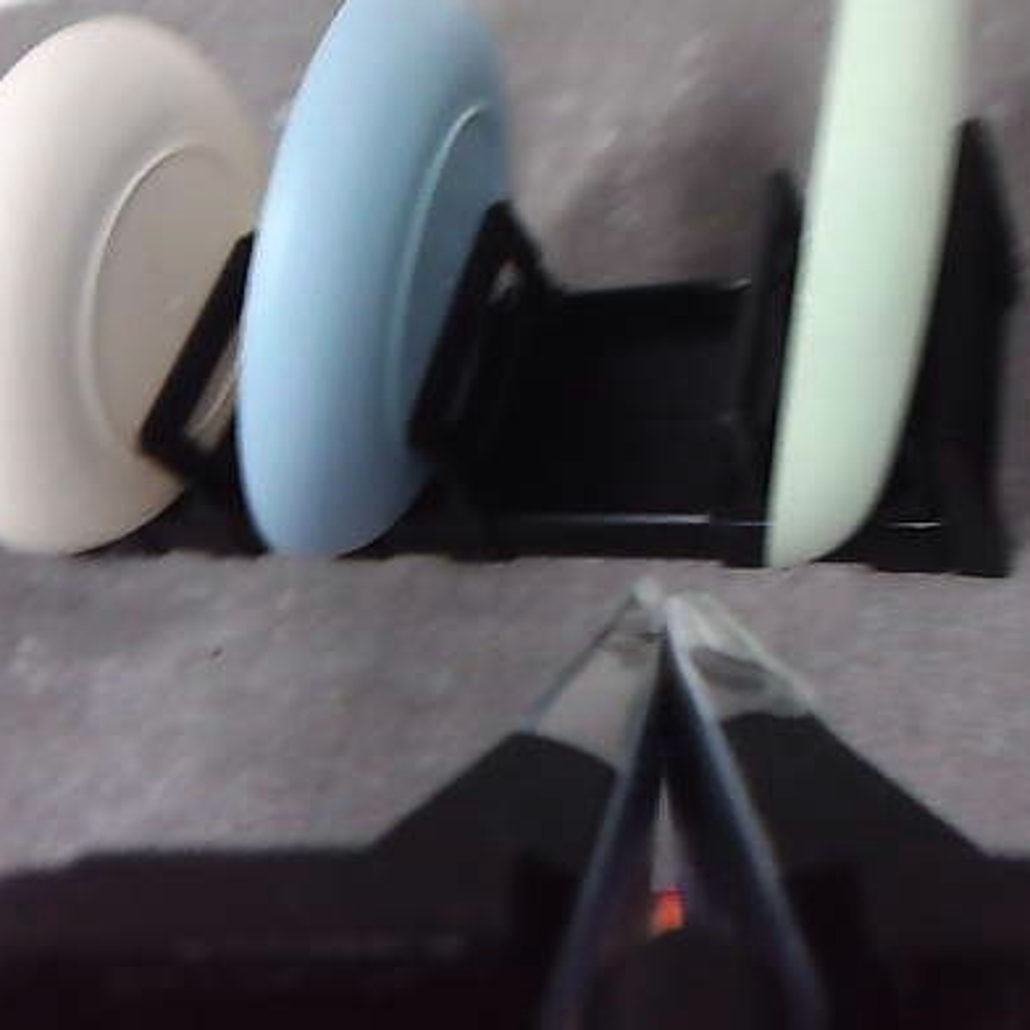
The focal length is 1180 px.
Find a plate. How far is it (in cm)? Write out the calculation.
Pixel: (101, 190)
Opposite edges: (2, 542), (147, 23)
Size in the image = √((147 − 2)² + (542 − 23)²) = 539 px
True size ≈ 19.4 cm
Distance = focal length × true size / size in the image = 1180 × 19.4 / 539 = 42.5 cm
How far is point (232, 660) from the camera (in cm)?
45.3
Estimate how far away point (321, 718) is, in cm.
42.1
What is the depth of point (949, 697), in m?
0.34
